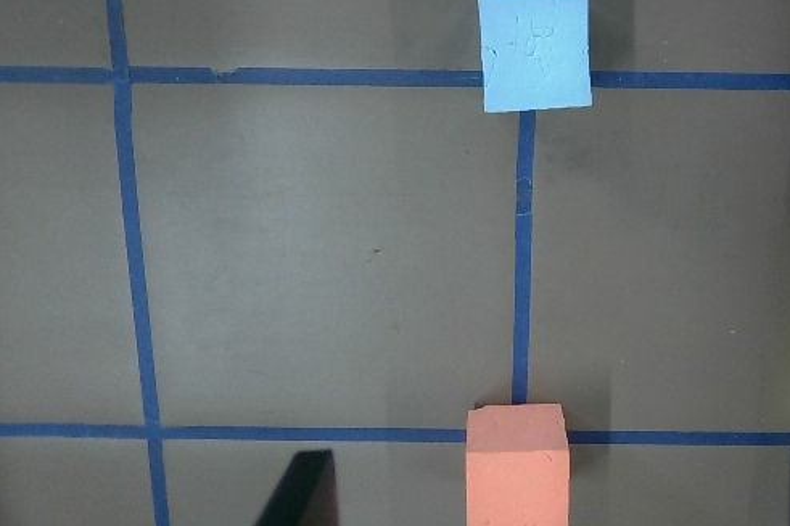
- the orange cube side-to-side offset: left 4 mm
